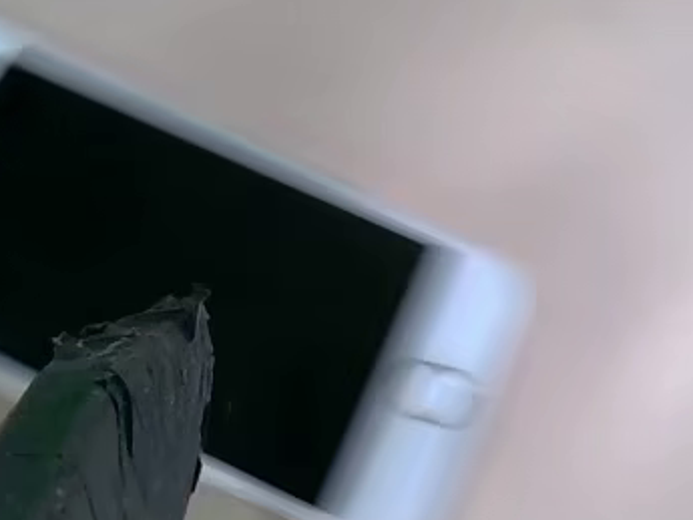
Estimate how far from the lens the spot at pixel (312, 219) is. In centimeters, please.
17
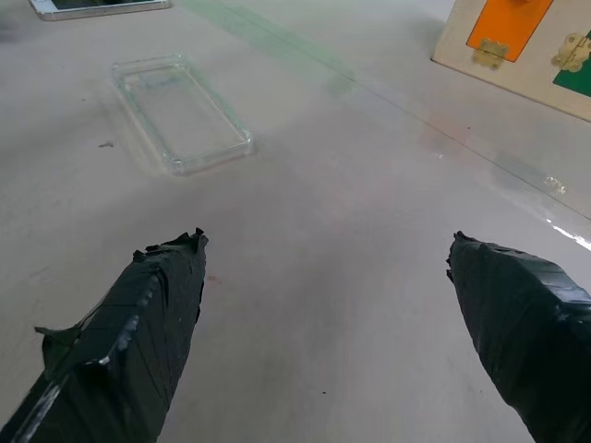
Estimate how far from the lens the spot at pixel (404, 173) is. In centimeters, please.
25
